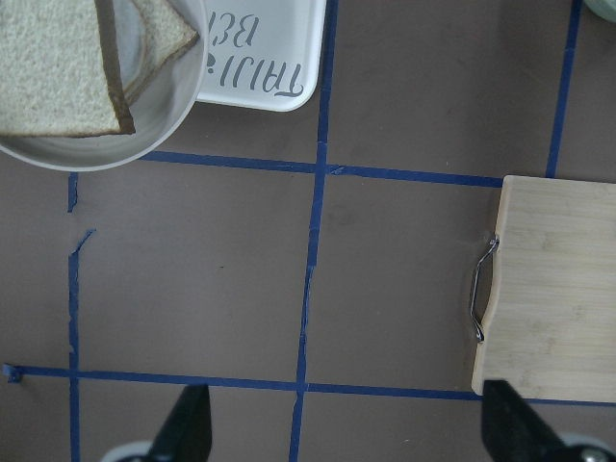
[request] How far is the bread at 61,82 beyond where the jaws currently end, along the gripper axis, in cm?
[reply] 14.3cm
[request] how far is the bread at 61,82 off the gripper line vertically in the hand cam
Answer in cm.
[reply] 13.9cm up
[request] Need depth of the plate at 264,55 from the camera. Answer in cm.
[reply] 42.8cm
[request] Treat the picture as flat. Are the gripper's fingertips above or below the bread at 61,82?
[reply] below
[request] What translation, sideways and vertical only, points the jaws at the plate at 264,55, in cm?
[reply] 5.7cm to the left and 19.5cm up
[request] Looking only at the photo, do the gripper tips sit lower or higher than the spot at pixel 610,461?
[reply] higher
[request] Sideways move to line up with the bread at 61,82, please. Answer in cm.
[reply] 17.3cm to the left
